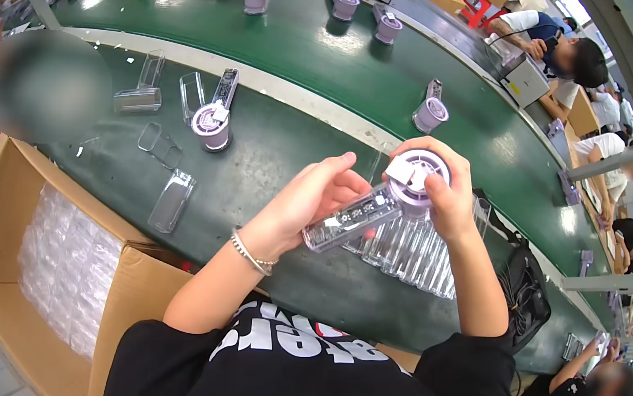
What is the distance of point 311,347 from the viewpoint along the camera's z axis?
0.230m

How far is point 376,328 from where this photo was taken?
38.3cm

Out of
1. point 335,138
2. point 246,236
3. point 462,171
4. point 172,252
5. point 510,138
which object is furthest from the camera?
point 510,138

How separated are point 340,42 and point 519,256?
65.8 cm

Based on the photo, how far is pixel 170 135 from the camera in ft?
1.222

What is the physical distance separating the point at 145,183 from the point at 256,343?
0.325 meters

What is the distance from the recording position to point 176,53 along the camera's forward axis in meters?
0.428

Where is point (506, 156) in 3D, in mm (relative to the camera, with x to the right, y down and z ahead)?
(511, -123, 534)

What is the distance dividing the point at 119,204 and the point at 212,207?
0.175 meters

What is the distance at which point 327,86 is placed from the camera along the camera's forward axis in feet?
1.517

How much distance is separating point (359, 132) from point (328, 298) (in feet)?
0.952

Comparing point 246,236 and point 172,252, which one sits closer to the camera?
point 246,236

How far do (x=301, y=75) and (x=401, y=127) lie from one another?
22.3 cm

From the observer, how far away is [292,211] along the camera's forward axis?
0.220 metres

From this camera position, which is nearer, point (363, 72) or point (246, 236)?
point (246, 236)

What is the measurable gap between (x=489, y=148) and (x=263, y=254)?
599 millimetres

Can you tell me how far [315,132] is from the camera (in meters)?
0.422

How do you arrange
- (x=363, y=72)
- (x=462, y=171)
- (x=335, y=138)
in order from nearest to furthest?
(x=462, y=171)
(x=335, y=138)
(x=363, y=72)

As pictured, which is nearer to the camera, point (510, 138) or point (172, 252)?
point (172, 252)

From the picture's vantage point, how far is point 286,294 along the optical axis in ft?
1.215

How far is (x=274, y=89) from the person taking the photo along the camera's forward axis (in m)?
0.425

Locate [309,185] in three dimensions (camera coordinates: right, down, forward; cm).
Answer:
(-0.6, -1.0, 21.5)

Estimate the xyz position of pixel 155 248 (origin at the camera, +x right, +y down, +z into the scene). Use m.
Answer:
(-0.266, 0.078, 0.349)
